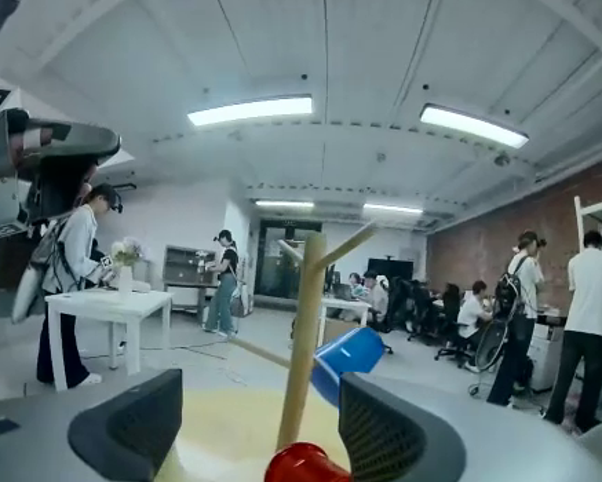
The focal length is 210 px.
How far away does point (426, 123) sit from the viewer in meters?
2.321

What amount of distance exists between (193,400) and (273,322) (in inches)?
156.89

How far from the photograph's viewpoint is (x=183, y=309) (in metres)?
3.194

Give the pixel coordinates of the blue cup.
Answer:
[350,360]

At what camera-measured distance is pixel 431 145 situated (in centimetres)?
265.1

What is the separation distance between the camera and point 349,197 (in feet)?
15.499

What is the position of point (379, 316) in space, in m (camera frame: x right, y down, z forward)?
(1.212, 1.091, 3.008)

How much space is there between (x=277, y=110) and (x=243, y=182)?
2856mm

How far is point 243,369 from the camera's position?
1.848 m

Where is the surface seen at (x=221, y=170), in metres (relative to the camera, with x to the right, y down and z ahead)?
(-1.532, -1.450, 3.889)

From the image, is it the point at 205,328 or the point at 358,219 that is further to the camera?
the point at 358,219

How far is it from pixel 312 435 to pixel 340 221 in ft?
18.817

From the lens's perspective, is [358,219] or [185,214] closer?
[185,214]

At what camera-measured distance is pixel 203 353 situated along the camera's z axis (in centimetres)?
202.8

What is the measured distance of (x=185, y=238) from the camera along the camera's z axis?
378.0 centimetres

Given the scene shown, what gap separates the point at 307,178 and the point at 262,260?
2.647 m

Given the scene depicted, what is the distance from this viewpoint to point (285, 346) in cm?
278.1

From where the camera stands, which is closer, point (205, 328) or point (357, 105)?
point (357, 105)
